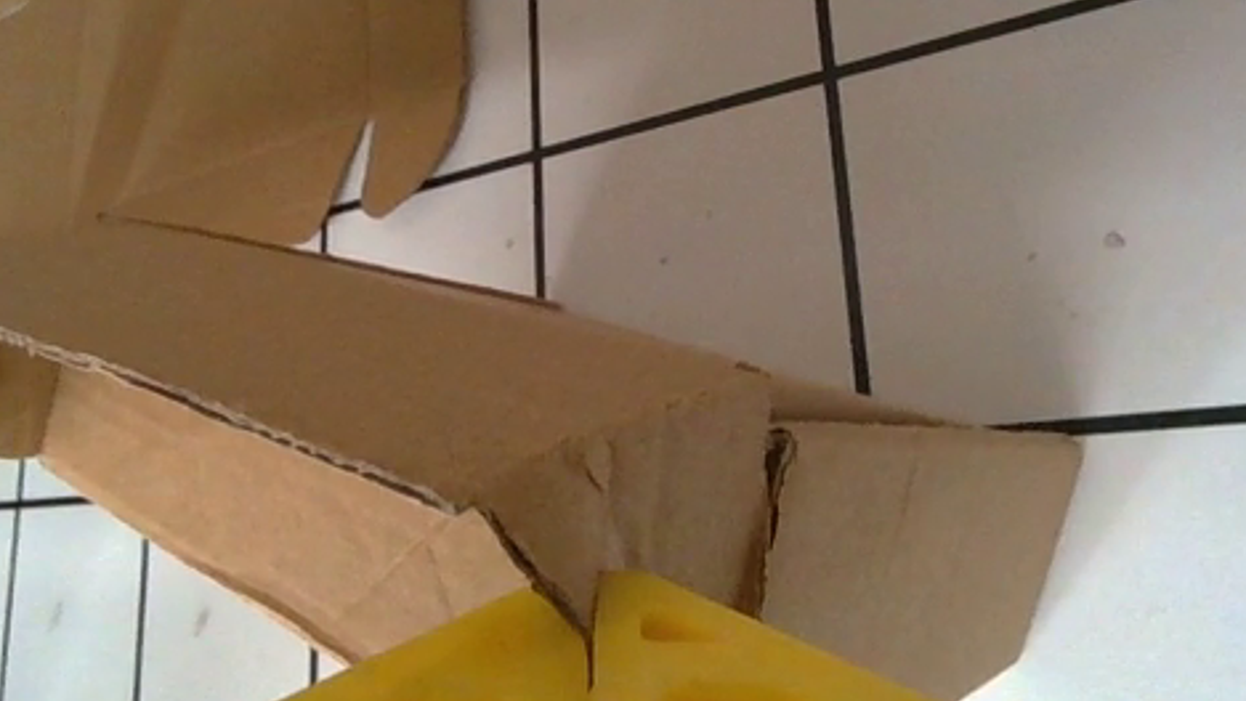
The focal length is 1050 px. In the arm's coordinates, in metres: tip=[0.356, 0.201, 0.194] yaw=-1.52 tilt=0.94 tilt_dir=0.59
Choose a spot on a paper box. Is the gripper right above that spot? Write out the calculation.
Paper box: at (373, 447)
Spot straight below the gripper: (960, 607)
Error right in the image ≈ -0.008 m
Error up in the image ≈ 0.016 m
Image right, in the arm's axes = (cos(yaw), sin(yaw)) = (cos(-1.52), sin(-1.52)) = (0.051, -0.999)
Image up, in the arm's axes = (-sin(yaw), cos(yaw)) = (0.999, 0.051)
Move = error right * image right + error up * image up = -0.008 * (0.051, -0.999) + 0.016 * (0.999, 0.051) = (0.016, 0.009) m
Goal = tip + move = (0.356, 0.201) + (0.016, 0.009) = (0.372, 0.210) m
Length of the move = sqrt(0.016^2 + 0.009^2) = 0.018 m
Lined up (within 0.02 m)? 0.018 < 0.02, so yes
